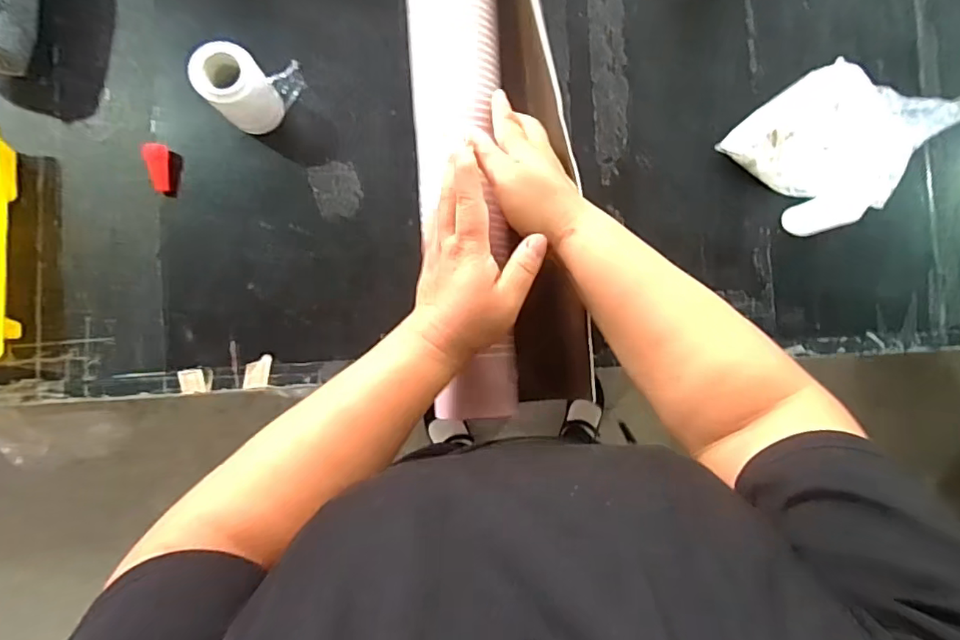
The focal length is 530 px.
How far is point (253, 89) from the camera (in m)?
0.45
